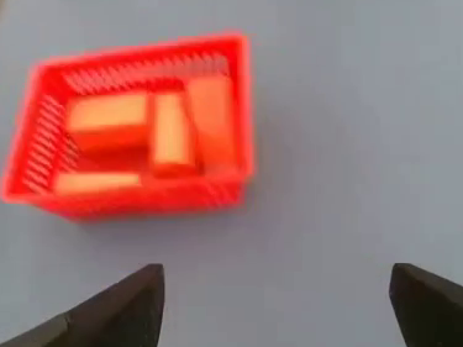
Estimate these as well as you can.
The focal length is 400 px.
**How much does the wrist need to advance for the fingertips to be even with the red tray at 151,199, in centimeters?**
13.4 cm

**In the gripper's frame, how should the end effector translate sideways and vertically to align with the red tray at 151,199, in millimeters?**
left: 64 mm / down: 23 mm

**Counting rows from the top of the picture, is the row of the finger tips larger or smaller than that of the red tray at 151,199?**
larger

